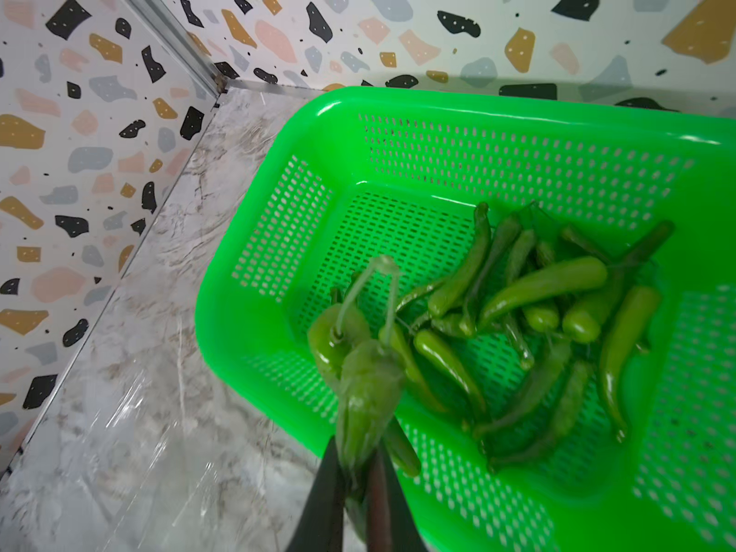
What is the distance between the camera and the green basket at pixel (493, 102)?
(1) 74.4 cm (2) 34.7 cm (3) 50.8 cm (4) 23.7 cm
(4) 23.7 cm
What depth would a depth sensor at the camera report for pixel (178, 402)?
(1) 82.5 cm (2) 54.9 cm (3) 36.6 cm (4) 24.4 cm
(3) 36.6 cm
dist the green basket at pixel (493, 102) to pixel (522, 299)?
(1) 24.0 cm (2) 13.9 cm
(2) 13.9 cm
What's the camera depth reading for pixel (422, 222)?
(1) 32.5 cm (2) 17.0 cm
(1) 32.5 cm
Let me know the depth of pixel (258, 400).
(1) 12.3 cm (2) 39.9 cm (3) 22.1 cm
(3) 22.1 cm
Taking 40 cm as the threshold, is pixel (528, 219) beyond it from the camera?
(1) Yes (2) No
(2) No
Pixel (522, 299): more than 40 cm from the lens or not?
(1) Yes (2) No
(2) No
